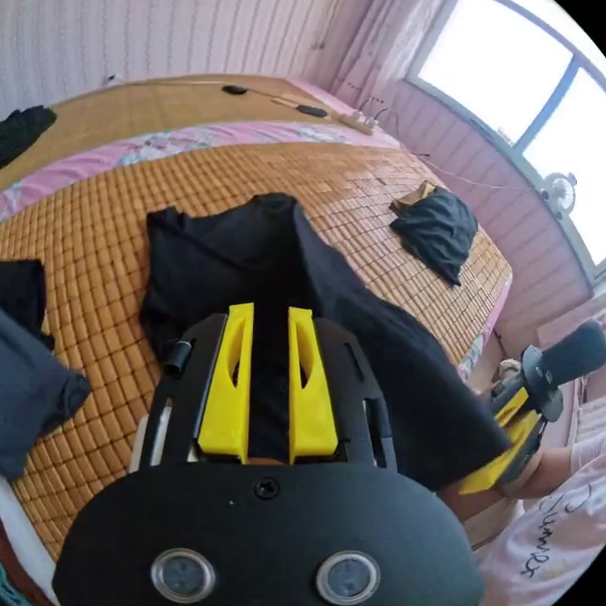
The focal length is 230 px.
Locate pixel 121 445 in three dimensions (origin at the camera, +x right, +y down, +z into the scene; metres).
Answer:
(-0.210, 0.171, 0.190)

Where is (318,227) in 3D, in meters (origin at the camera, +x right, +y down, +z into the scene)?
(0.034, -0.156, 0.470)

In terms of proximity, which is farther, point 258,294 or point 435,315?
point 435,315

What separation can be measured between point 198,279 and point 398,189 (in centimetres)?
70.8

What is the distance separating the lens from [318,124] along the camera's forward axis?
2.569ft

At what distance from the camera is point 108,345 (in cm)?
23.5

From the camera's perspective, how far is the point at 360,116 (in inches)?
34.89

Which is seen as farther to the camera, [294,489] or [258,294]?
[258,294]

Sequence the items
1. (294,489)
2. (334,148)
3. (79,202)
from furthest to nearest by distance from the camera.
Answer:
(334,148)
(79,202)
(294,489)

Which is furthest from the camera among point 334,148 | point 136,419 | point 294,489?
point 334,148

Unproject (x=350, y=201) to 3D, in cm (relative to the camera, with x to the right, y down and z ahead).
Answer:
(12.6, -25.7, 55.8)

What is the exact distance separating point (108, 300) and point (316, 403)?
0.335 m

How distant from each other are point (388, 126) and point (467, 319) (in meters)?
1.543

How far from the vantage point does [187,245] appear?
12.83 inches

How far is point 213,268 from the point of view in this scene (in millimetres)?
324

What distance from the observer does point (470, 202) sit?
120.3 centimetres

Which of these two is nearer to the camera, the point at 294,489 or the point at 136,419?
the point at 294,489

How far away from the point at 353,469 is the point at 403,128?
1887 mm

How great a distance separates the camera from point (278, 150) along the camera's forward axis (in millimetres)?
573

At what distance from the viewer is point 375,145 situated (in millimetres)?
866

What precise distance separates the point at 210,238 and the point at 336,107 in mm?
1240

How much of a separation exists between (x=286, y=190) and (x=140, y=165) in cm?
34.9

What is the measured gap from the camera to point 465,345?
0.471 m
